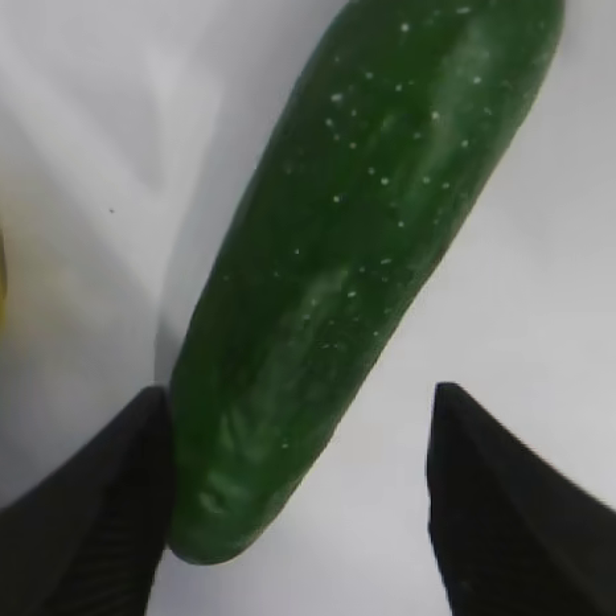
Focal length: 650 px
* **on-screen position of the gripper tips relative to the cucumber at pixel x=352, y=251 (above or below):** below
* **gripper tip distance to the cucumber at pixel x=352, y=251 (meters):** 0.036
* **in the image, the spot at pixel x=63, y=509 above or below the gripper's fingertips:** below
